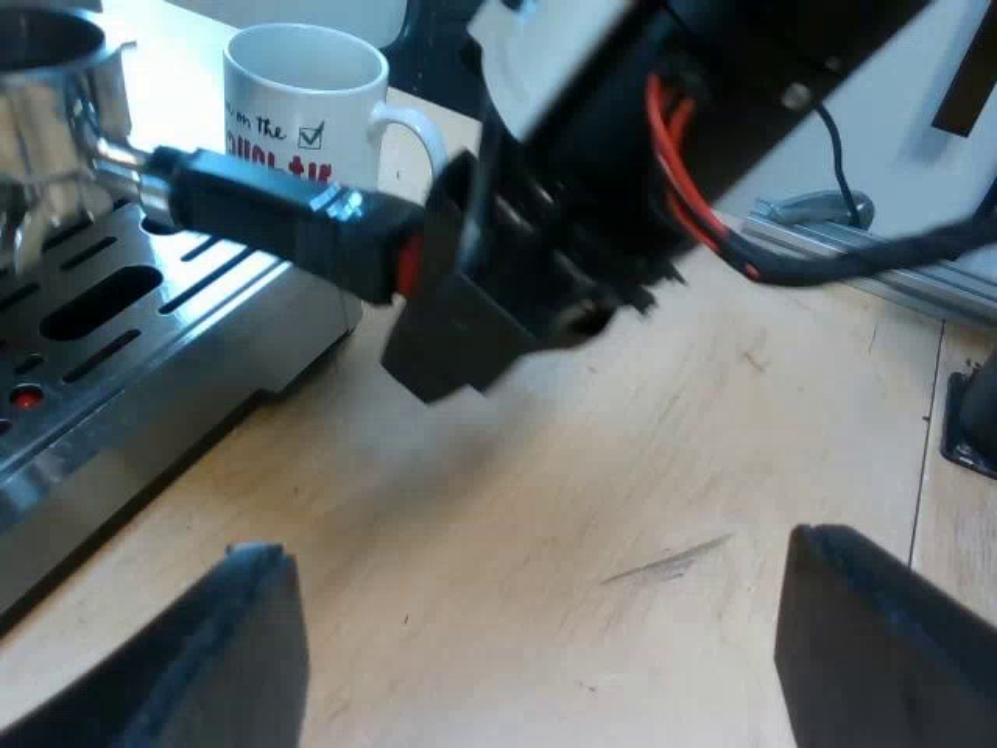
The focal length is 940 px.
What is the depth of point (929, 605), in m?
0.093
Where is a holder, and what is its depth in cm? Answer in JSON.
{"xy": [63, 109], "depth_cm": 28.6}
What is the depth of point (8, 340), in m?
0.341
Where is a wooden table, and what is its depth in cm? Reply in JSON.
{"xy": [655, 499], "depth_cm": 42.1}
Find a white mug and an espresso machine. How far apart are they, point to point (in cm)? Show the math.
White mug: pixel (304, 102), depth ≈ 45.3 cm
Espresso machine: pixel (94, 460), depth ≈ 31.6 cm
Offset in the image plane ≈ 16.7 cm
Depth offset = 45.3 − 31.6 = 13.7 cm
Distance = √(offset in the image plane² + depth offset²) = √(16.7² + 13.7²) = 21.6 cm
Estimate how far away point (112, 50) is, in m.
0.291
